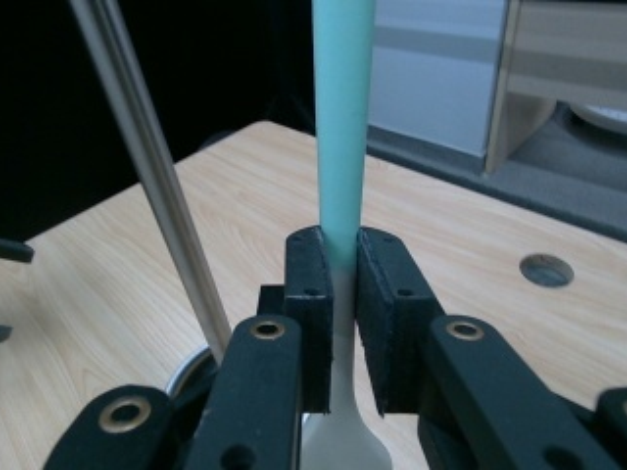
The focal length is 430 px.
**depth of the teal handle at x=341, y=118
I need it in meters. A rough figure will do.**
About 0.08 meters from the camera.

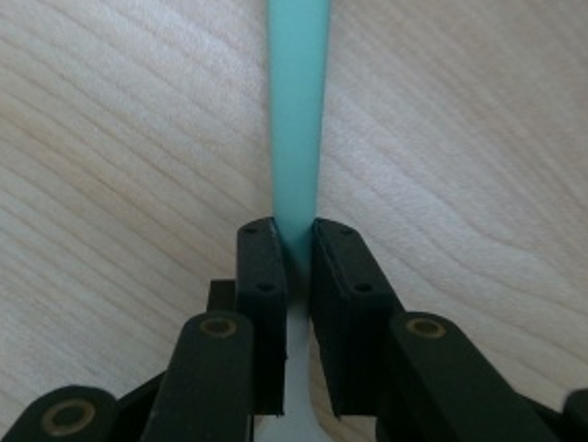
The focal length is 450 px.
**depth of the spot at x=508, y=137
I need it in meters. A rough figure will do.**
About 0.12 meters from the camera.

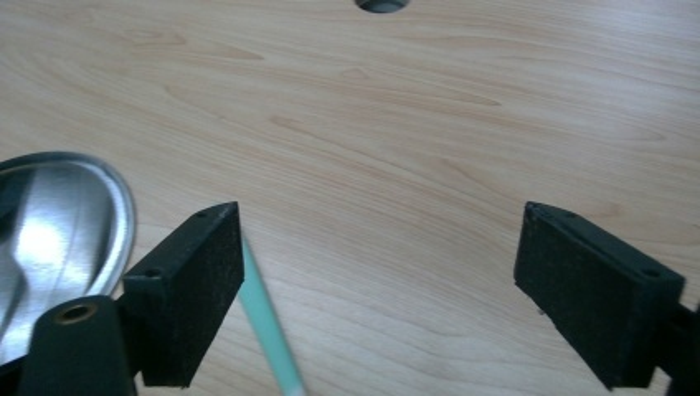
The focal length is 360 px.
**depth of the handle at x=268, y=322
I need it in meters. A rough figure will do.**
About 0.17 meters from the camera.

